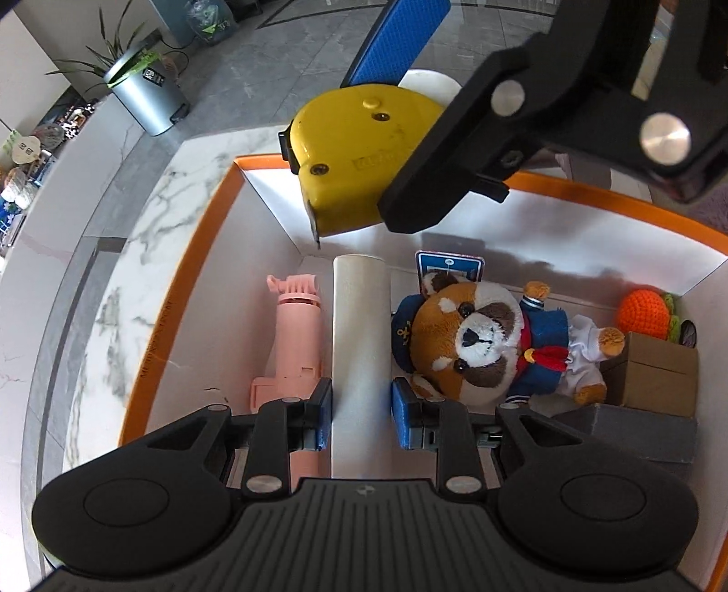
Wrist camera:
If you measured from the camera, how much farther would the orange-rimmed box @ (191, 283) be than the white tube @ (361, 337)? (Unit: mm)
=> 26
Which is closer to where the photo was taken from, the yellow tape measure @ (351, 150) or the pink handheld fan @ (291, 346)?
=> yellow tape measure
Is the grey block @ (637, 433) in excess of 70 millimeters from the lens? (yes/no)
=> yes
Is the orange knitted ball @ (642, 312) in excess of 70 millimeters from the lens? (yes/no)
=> yes
